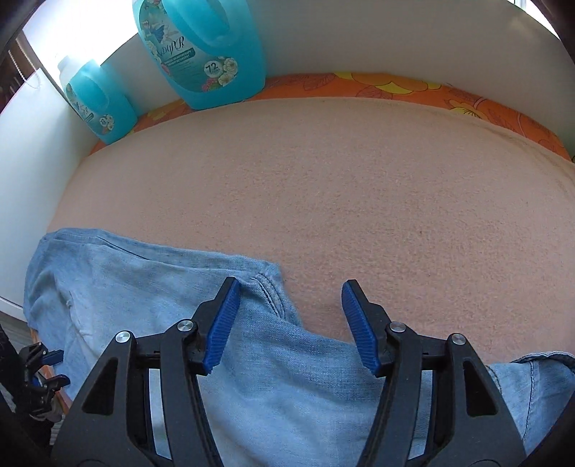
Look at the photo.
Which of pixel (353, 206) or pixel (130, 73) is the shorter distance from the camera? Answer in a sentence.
In the comparison between pixel (353, 206) and pixel (130, 73), the closer to the camera is pixel (353, 206).
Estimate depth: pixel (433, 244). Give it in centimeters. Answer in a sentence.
From where the picture was taken, pixel (433, 244) is about 12.7 cm away.
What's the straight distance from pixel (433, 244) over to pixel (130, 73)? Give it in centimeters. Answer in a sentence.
The Euclidean distance from pixel (433, 244) to pixel (130, 73) measures 54.8 cm.
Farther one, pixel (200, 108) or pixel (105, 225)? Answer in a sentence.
Out of pixel (200, 108) and pixel (105, 225), the one further from the camera is pixel (200, 108).
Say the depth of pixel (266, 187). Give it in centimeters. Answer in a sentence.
Along the camera's viewing axis, pixel (266, 187) is 17.9 cm out.
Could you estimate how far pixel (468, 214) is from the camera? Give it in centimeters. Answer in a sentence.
The distance between the lens and pixel (468, 214) is 12.8 cm.
